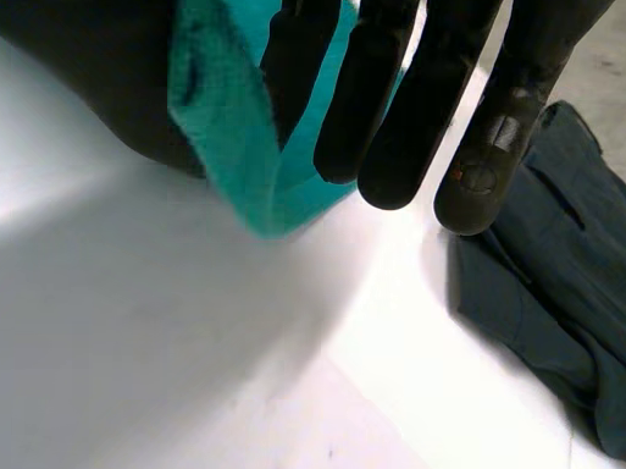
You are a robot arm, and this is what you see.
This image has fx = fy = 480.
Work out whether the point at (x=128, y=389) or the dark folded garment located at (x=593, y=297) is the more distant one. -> the dark folded garment located at (x=593, y=297)
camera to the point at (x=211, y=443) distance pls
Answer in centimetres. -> 15.0 cm
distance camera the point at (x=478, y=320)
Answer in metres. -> 0.257 m
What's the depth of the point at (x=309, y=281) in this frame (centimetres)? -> 21.3 cm
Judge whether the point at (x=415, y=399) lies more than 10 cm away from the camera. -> yes
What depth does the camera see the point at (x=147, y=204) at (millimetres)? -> 182 mm
